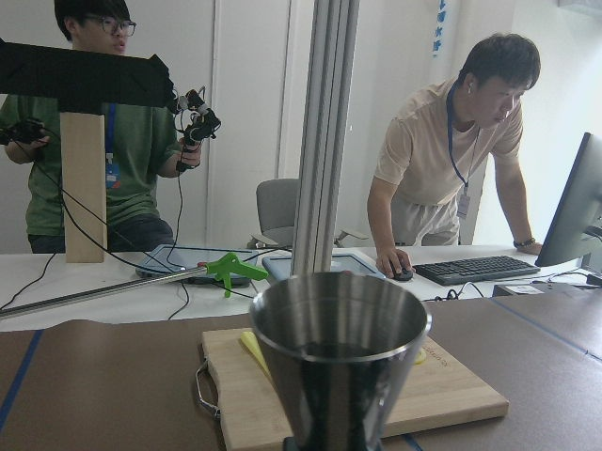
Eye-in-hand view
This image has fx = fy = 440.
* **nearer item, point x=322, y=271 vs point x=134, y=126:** Point x=322, y=271.
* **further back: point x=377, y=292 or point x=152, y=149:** Point x=152, y=149.
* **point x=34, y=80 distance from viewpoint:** 1051 mm.
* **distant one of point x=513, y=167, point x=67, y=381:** Point x=513, y=167.
